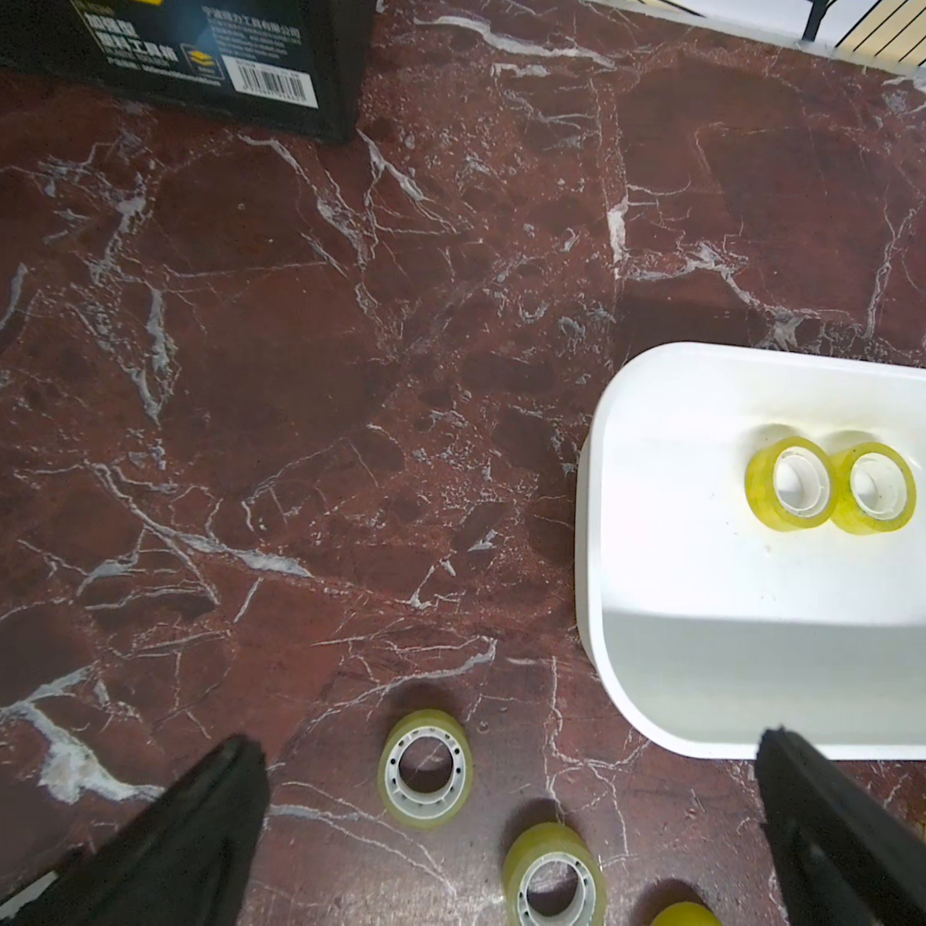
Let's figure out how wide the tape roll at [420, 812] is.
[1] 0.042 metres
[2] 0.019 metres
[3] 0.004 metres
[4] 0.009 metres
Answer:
1
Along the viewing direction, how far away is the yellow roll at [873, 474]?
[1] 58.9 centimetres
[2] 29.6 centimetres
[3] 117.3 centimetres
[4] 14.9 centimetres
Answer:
2
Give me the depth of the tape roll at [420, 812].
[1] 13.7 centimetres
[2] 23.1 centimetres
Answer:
2
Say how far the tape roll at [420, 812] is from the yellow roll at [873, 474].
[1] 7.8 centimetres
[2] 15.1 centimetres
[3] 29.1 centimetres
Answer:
3
